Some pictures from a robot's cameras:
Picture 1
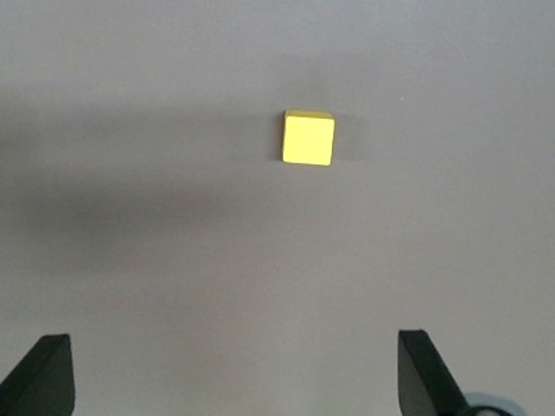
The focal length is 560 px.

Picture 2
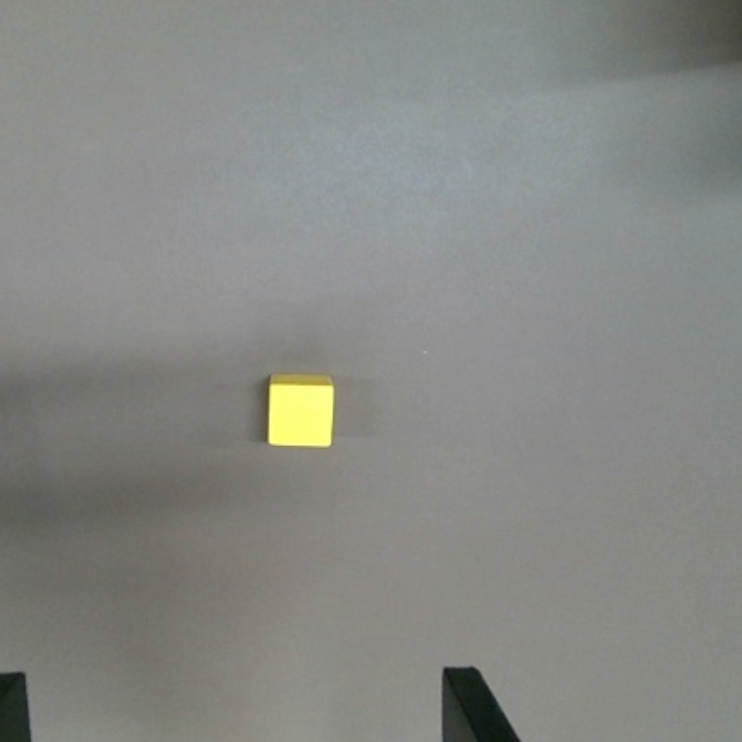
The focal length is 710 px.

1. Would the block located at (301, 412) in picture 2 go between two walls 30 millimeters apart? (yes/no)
No.
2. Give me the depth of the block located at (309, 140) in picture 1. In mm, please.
Approx. 570 millimeters.
